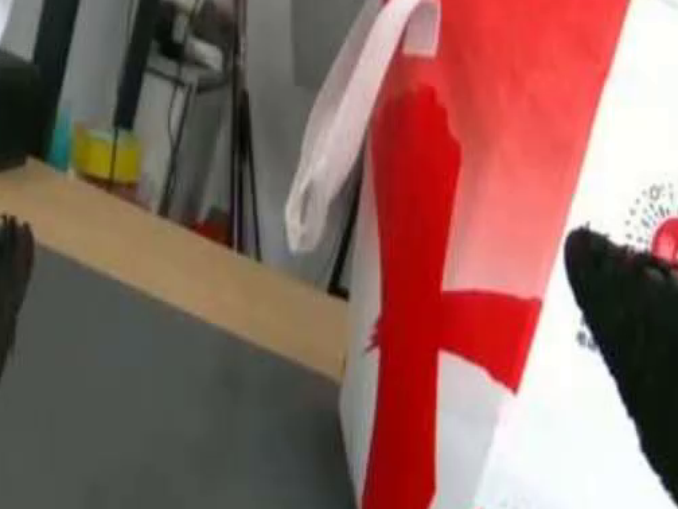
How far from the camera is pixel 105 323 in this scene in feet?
1.727

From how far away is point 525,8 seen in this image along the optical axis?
29.7cm

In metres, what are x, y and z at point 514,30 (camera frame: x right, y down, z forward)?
(0.076, -0.074, 0.300)

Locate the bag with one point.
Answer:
(627, 233)

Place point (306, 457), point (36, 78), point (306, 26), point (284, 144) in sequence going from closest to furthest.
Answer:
1. point (306, 457)
2. point (36, 78)
3. point (306, 26)
4. point (284, 144)

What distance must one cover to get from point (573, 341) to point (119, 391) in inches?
12.21

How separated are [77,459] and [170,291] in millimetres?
268

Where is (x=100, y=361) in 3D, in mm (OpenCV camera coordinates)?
(-182, 61, 479)

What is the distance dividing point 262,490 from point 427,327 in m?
0.182

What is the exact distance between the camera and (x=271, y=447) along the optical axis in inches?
19.48

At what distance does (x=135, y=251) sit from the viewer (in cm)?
69.3

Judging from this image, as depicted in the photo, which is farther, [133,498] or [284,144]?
[284,144]

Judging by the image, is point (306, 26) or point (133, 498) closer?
point (133, 498)

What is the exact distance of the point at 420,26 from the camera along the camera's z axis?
33.8cm

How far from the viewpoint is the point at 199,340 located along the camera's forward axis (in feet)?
1.915

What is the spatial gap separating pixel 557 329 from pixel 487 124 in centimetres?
7.4

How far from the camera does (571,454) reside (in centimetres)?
30.3

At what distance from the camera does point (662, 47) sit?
0.281 metres
